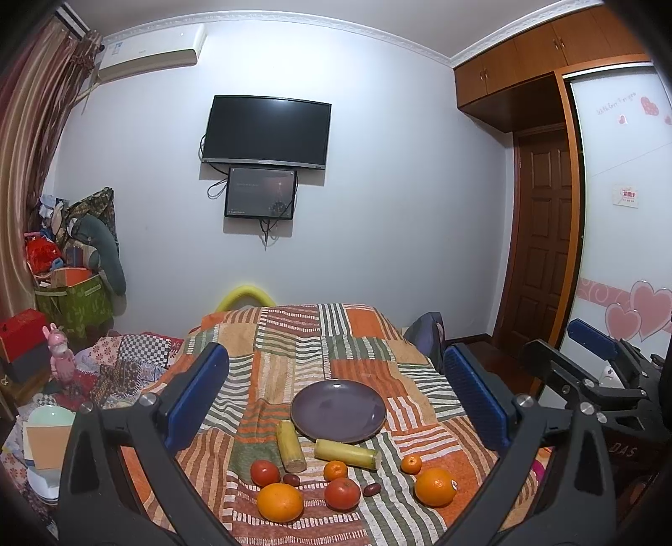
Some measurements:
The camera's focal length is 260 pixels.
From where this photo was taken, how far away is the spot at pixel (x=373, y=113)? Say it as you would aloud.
Five feet
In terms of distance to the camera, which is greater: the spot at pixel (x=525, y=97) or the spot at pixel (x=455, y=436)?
The spot at pixel (x=525, y=97)
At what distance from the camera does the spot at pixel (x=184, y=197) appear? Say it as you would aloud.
Four feet
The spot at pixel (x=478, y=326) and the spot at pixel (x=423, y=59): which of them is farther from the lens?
The spot at pixel (x=478, y=326)
